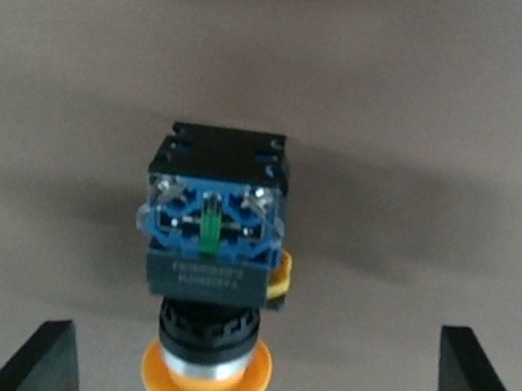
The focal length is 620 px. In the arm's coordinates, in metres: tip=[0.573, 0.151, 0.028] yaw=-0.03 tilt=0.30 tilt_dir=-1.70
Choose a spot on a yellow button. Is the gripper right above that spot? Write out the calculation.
Yellow button: at (209, 264)
Going straight down, the gripper lands at: (266, 307)
Error right in the picture ~ -0.014 m
Error up in the picture ~ 0.021 m
Picture right, in the arm's axes = (cos(yaw), sin(yaw)) = (cos(-0.03), sin(-0.03)) = (1.000, -0.030)
Picture up, in the arm's axes = (-sin(yaw), cos(yaw)) = (0.030, 1.000)
Move = error right * picture right + error up * picture up = -0.014 * (1.000, -0.030) + 0.021 * (0.030, 1.000) = (-0.013, 0.021) m
Target = tip + move = (0.573, 0.151) + (-0.013, 0.021) = (0.560, 0.172) m
Length of the move = sqrt((-0.013)**2 + 0.021**2) = 0.025 m
Lined up (within 0.02 m)? 0.025 >= 0.02, so no
